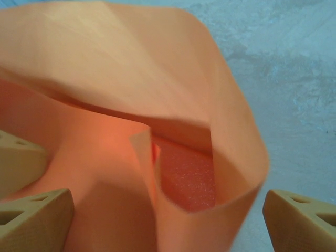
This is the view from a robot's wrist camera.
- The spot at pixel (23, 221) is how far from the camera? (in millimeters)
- 65 millimeters
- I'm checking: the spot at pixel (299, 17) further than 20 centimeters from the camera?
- Yes
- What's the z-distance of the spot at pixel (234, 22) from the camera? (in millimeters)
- 341 millimeters
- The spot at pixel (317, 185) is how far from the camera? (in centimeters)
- 20.2 centimeters
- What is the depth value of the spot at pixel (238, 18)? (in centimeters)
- 34.3 centimeters
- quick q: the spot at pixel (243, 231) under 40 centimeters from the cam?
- Yes
